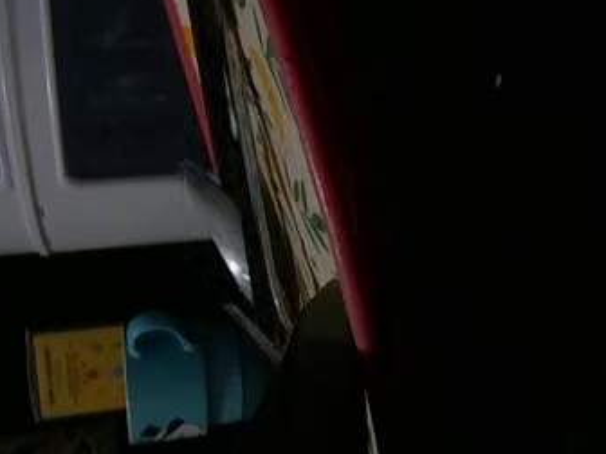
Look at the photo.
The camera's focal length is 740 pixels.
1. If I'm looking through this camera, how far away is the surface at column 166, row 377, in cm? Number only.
46.4
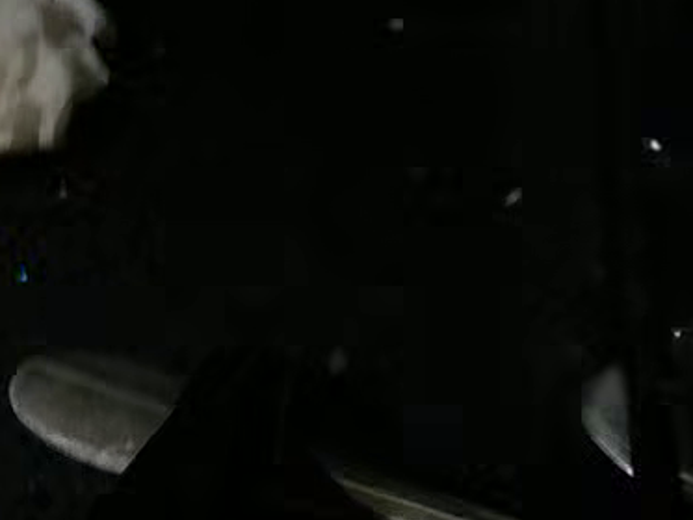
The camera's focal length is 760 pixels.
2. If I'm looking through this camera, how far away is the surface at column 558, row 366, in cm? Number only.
11.0
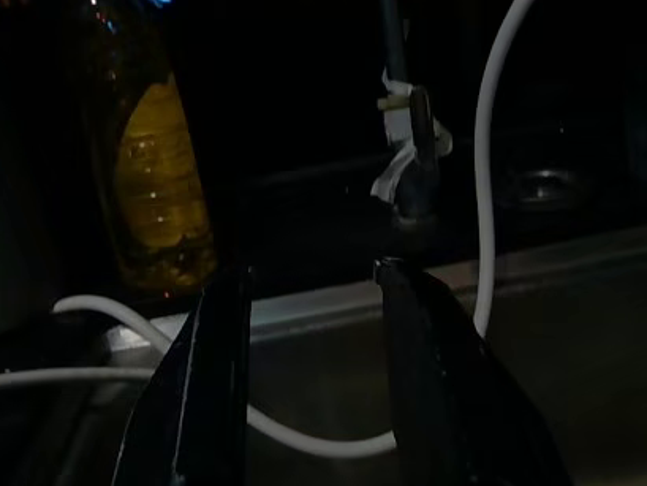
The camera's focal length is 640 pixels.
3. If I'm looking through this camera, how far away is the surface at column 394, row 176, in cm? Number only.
44.9
